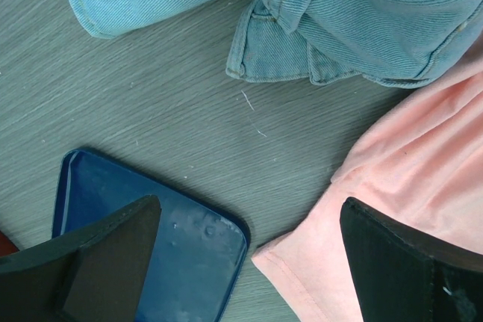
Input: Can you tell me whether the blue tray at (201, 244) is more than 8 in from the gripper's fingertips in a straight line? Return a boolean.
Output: False
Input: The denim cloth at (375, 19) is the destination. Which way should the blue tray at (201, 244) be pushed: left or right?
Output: Right
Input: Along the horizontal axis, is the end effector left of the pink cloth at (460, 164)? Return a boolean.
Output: True
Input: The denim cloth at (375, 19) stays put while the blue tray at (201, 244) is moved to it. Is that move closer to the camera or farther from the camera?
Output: Closer
